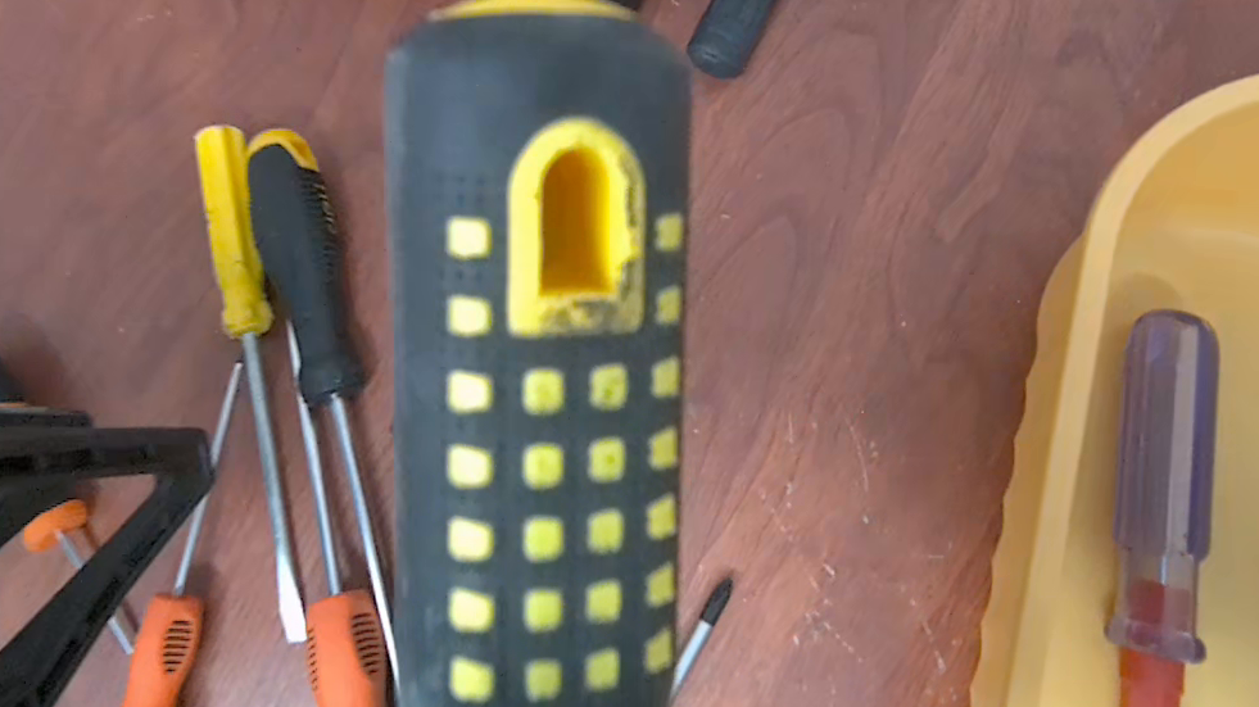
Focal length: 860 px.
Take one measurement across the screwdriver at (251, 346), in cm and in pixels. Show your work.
Real size ≈ 16.0 cm
Edges: (216, 126), (298, 642)
Apparent size = √((298 − 216)² + (642 − 126)²) = 522 px
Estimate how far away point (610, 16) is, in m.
0.063
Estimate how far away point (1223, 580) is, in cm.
22.1
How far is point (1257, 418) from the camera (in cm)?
22.8
